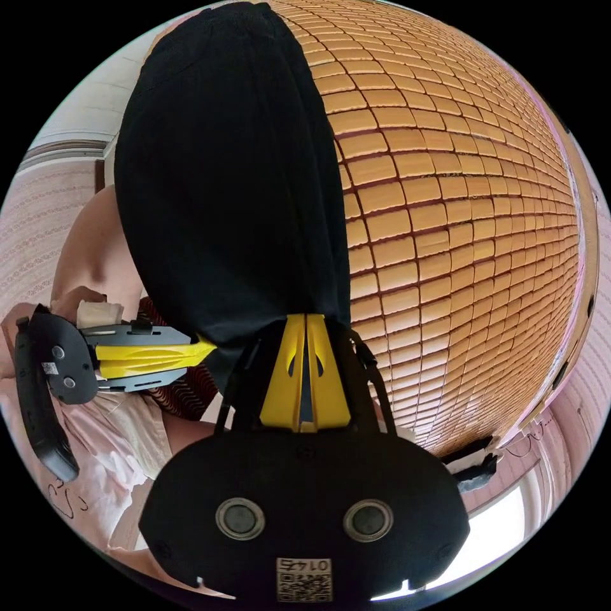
### Kindly provide the distance between the spot at (386, 199) and the spot at (452, 202). (in cm) Just the number.
6.9

### Could you work out the distance between the spot at (331, 217) and the spot at (431, 408) (cm)? Just the number.
31.8

### distance camera the spot at (452, 202)
(in cm) Just the number.
11.1

### Estimate how far from the lens the spot at (386, 199) is. (in cm) Just the number.
11.7

### What depth would a depth sensor at the camera report for the spot at (239, 334) (cm)? Just the number.
16.3

### Depth estimate for the spot at (307, 307), please. (in cm) Just the number.
14.4

